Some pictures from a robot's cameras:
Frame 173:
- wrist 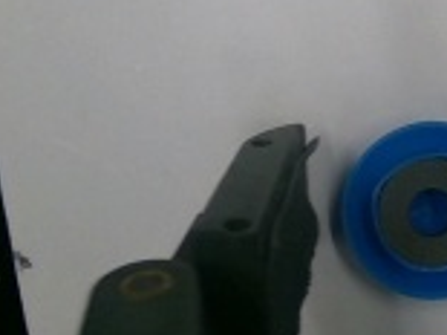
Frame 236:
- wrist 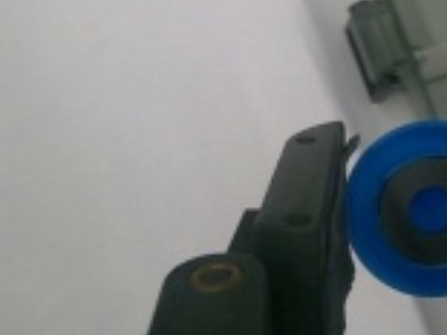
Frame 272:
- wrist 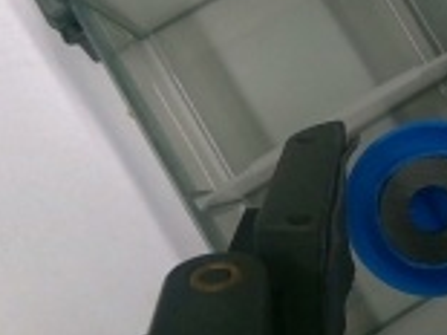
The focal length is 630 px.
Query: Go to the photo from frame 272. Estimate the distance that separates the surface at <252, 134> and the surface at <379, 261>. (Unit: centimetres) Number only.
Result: 8.1
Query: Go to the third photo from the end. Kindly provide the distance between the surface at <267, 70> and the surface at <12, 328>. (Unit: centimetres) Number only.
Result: 10.1
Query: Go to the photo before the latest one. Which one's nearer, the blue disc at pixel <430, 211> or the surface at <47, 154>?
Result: blue disc at pixel <430, 211>
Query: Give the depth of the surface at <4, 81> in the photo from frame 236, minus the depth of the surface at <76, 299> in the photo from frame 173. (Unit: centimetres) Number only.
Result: 10.2
